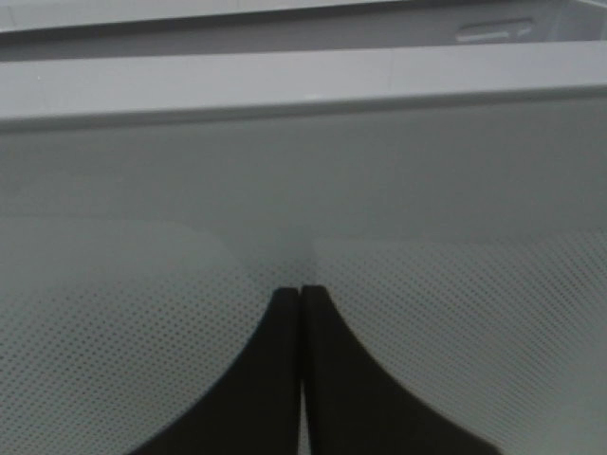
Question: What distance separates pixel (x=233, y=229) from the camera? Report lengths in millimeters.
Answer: About 118 millimeters.

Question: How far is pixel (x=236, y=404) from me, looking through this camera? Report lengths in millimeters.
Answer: The depth is 71 millimeters.

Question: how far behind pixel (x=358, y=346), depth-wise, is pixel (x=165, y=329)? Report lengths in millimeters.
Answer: Just about 41 millimeters.

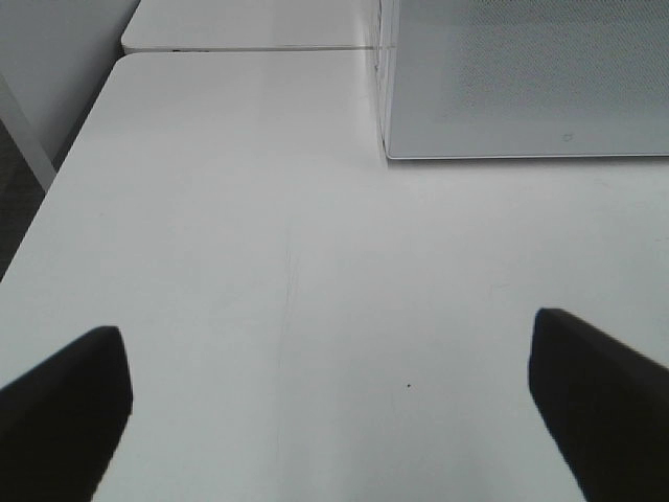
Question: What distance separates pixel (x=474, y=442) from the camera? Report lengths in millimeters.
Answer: About 353 millimeters.

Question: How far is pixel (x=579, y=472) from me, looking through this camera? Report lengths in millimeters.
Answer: The depth is 104 millimeters.

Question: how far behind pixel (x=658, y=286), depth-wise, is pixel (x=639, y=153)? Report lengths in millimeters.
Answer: Just about 93 millimeters.

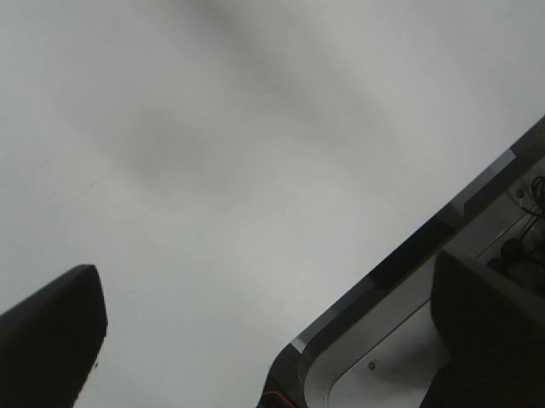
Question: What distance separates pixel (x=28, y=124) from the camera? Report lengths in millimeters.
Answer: About 264 millimeters.

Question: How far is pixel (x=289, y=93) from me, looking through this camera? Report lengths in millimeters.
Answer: The depth is 279 millimeters.

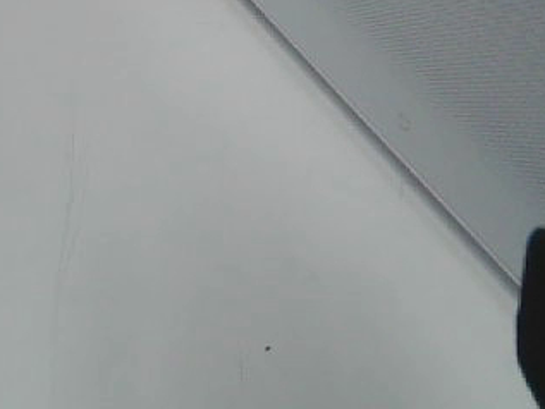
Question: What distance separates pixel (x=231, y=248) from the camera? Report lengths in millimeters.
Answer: About 424 millimeters.

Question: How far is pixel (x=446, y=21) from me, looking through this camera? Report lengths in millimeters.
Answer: The depth is 371 millimeters.

